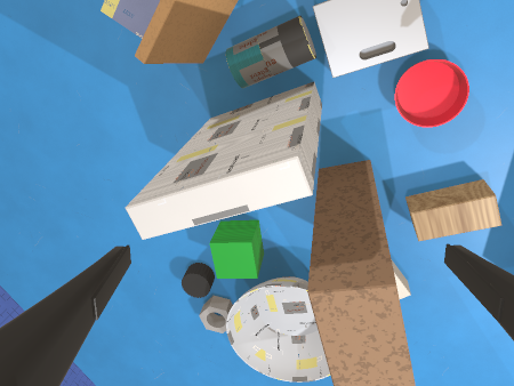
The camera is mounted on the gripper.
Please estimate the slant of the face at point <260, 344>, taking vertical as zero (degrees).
31
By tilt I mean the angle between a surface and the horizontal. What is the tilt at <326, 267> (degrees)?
90
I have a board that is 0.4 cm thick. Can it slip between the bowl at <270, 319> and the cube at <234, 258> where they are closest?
yes
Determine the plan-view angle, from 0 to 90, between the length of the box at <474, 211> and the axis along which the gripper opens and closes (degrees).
20
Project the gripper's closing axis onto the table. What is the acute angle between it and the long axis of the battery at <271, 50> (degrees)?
23
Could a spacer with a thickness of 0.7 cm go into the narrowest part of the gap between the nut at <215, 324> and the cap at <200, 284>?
yes
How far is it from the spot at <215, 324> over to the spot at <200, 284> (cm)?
5.6
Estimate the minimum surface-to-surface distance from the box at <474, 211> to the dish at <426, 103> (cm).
6.0
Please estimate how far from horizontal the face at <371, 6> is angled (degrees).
0
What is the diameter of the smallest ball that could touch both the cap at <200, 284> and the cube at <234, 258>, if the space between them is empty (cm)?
2.6
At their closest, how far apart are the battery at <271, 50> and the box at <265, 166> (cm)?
1.7
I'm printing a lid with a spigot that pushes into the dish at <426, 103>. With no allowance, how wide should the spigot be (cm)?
4.9
